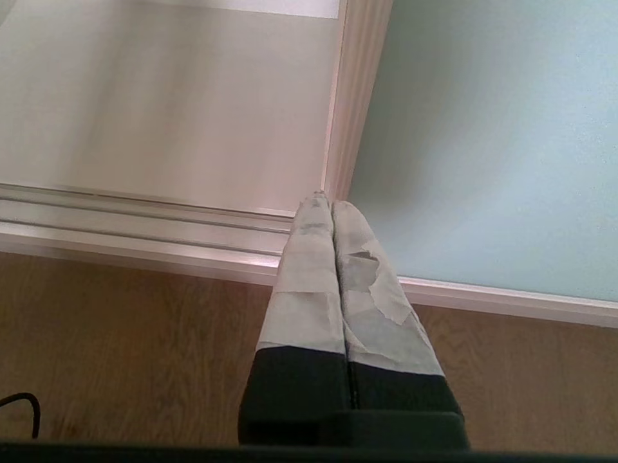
From the lens, the surface at (559, 371) is about 0.667 m away.
The camera is separated from the surface at (280, 33) by 0.855 m.
As the crow flies, the surface at (33, 265) to the surface at (280, 33) is 0.653 m.
From the viewpoint of this photo, the surface at (33, 265) is 0.707 m away.
In the real scene, the surface at (120, 231) and the surface at (61, 383) are separated by 0.255 m, point to point.
Of the surface at (615, 274) and the surface at (117, 176), the more distant from the viewpoint is the surface at (117, 176).
